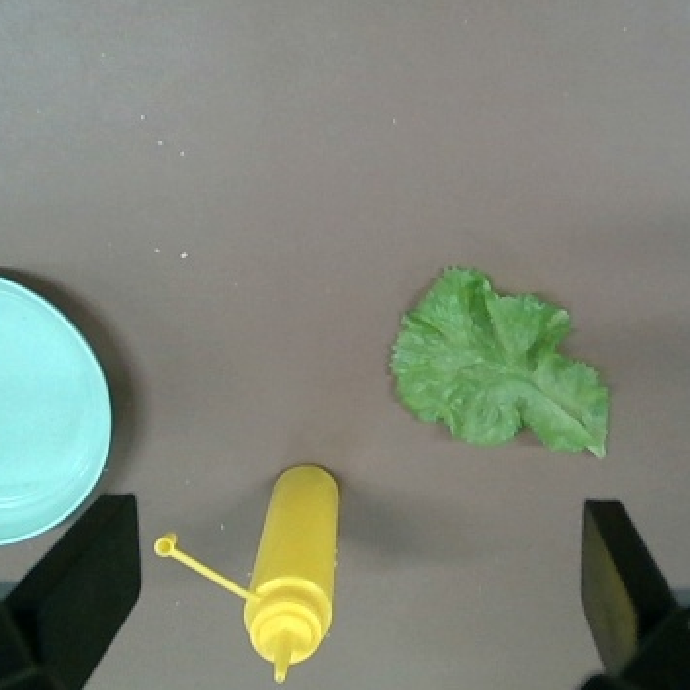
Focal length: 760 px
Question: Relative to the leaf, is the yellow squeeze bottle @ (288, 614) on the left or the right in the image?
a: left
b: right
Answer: a: left

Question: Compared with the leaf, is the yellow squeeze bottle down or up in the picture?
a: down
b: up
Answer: a: down

